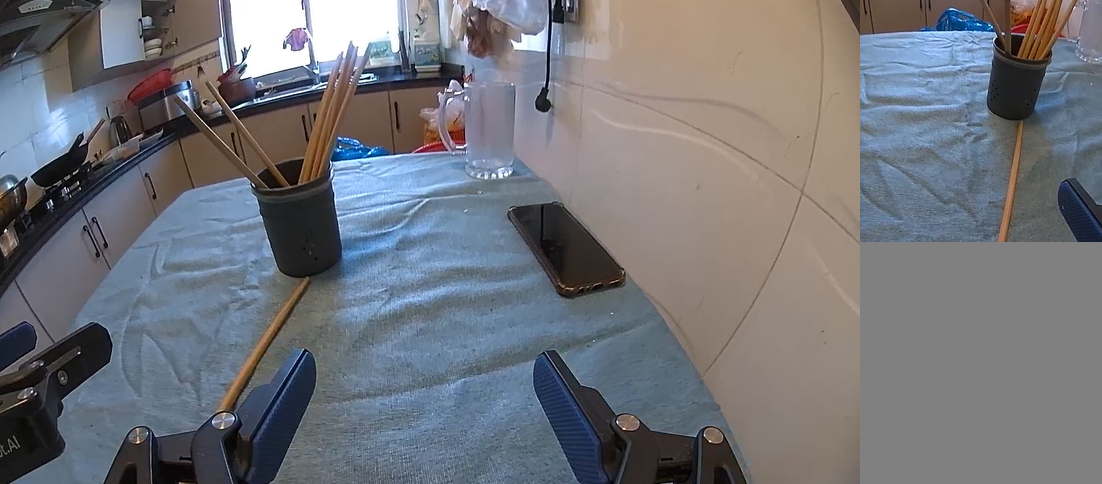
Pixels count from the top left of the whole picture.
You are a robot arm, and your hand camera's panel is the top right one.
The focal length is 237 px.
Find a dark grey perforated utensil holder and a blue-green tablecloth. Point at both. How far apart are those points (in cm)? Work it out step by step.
Dark grey perforated utensil holder: pixel (1017, 84), depth ≈ 29.7 cm
Blue-green tablecloth: pixel (903, 125), depth ≈ 32.1 cm
Gap in the image plane ≈ 16.1 cm
Depth gap = 32.1 - 29.7 = 2.4 cm
Straight-line distance = √(gap in the image plane² + depth gap²) = √(16.1² + 2.4²) = 16.3 cm
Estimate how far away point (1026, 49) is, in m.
0.315
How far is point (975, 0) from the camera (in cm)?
136.6
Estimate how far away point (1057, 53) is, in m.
0.527
